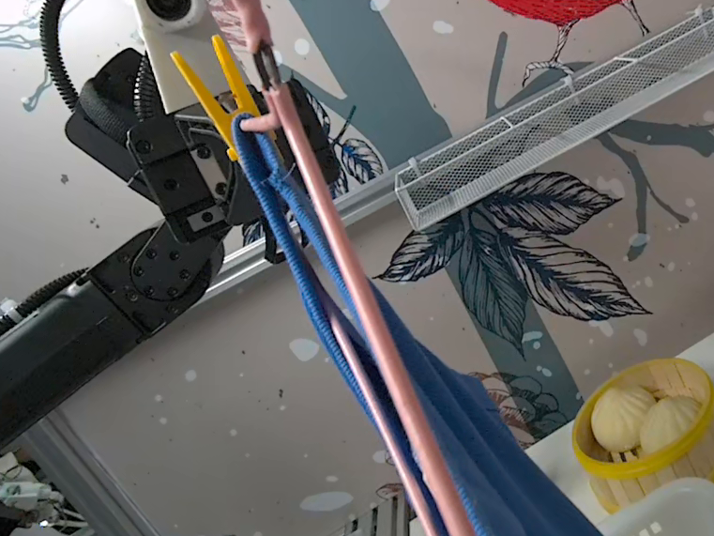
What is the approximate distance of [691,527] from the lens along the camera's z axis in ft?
1.471

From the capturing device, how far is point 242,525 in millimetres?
950

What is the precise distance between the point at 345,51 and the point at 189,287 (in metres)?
0.396

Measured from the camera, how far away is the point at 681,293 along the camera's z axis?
0.819m

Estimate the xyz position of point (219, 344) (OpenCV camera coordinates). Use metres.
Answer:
(-0.156, 0.087, 0.887)

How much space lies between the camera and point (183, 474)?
3.069 ft

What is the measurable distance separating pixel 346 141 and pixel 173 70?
1.392 ft

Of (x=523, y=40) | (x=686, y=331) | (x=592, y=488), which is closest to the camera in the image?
(x=592, y=488)

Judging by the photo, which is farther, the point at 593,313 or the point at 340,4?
the point at 593,313

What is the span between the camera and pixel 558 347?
0.855m

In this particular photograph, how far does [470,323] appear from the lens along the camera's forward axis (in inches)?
33.72

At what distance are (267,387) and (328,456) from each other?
122 mm

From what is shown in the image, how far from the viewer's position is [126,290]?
1.625ft

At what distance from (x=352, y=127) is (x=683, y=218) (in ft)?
1.502

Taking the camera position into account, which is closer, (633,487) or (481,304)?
(633,487)

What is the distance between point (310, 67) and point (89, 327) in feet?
1.341

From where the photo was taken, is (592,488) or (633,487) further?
(592,488)

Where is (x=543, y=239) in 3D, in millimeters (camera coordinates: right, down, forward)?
(249, -34, 820)

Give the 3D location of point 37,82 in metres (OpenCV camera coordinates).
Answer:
(-0.326, -0.191, 0.822)

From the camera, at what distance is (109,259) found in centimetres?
49.6

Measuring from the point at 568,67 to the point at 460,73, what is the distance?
0.139 metres

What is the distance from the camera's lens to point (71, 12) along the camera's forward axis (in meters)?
0.800

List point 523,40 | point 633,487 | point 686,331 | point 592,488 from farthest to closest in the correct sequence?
point 686,331 > point 523,40 > point 592,488 > point 633,487
